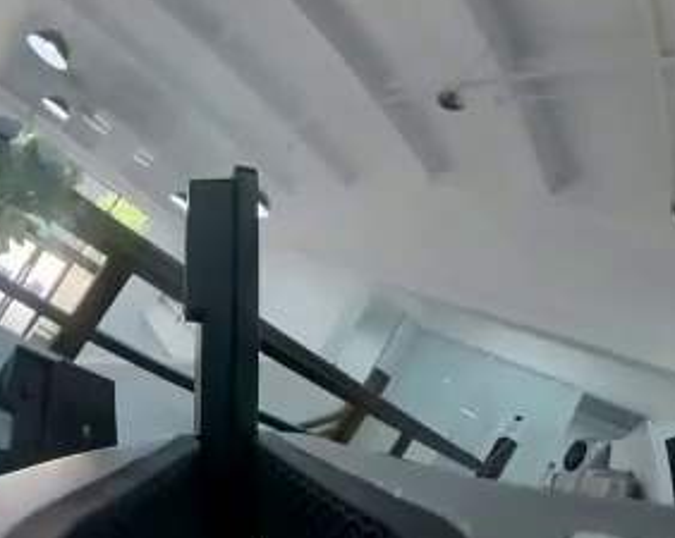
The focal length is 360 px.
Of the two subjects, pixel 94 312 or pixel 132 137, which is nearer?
pixel 94 312

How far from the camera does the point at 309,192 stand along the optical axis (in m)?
5.97

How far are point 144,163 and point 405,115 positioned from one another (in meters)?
4.89

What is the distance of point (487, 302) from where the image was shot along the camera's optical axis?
3574 millimetres

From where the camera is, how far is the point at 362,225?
4.99 metres

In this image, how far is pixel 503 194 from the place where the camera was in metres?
3.90

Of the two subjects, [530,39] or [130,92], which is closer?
[530,39]

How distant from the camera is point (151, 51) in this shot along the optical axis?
433.3 cm

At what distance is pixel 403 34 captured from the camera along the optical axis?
3.00 meters

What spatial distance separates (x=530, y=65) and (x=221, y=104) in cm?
416.0

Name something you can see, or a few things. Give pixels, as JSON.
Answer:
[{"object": "handset", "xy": [223, 357]}]

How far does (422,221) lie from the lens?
444.8 cm

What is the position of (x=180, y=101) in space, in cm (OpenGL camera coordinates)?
(-247.5, 282.2, -520.5)

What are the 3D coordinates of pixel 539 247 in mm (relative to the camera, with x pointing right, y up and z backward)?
(1946, 186, -3459)

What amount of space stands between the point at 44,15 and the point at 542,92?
6.57m

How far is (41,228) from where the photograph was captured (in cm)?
37.7

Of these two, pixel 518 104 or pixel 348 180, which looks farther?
pixel 348 180

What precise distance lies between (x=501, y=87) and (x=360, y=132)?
2.00 m
